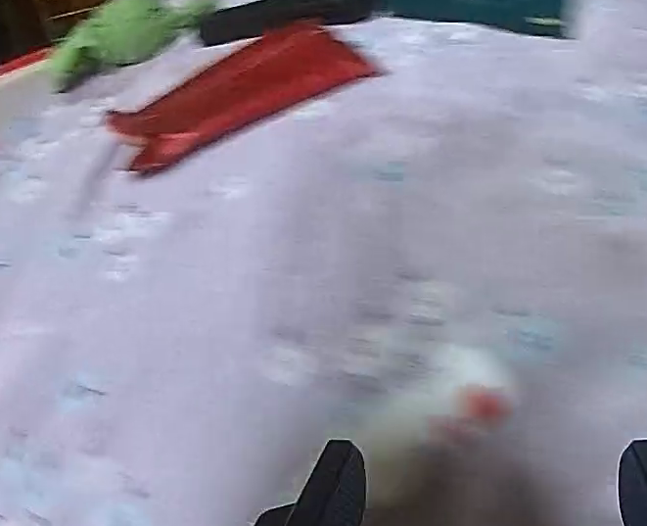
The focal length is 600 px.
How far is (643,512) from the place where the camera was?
0.285ft

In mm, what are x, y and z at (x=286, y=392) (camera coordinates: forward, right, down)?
(240, -16, 51)

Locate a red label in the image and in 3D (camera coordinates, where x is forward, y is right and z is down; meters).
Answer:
(485, 405), at (0.215, 0.059, 0.053)

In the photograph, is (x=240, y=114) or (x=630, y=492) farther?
(x=240, y=114)

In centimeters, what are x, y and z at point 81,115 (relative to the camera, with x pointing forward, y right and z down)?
(43.7, -19.5, -11.3)

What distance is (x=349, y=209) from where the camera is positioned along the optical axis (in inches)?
11.95

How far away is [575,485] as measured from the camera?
0.185 metres

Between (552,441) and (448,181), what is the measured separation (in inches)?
5.91

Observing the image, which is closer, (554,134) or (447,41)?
(554,134)

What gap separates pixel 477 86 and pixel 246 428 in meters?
0.250

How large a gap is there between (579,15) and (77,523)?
0.458 metres

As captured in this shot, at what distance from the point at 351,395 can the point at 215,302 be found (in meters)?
0.086

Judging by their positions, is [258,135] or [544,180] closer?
[544,180]

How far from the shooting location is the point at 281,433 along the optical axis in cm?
22.7

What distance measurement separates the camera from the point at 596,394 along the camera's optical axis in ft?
0.678

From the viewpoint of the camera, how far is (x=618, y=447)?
0.190m

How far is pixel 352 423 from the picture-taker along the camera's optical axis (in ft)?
0.733

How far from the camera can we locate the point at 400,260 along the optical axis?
273mm
